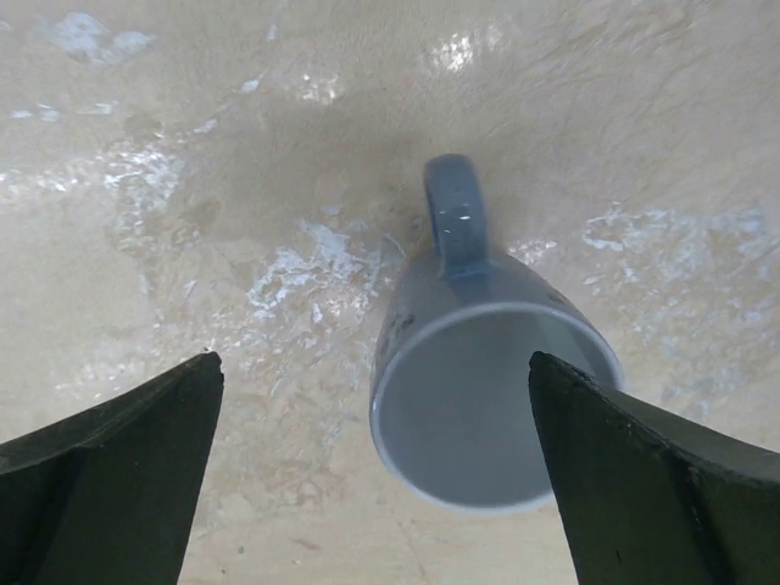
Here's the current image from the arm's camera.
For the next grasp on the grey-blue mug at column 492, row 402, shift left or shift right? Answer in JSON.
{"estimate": "right"}
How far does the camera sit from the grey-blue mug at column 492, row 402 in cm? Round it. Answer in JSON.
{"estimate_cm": 15}
